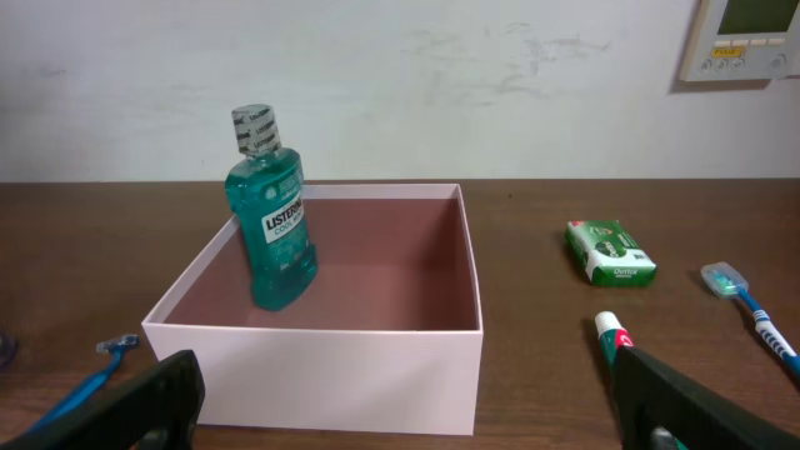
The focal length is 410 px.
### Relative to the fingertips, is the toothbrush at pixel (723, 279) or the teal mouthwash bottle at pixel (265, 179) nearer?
the teal mouthwash bottle

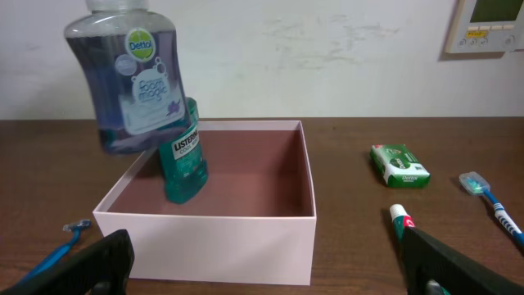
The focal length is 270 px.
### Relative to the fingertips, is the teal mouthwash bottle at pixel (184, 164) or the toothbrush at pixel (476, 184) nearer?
the teal mouthwash bottle

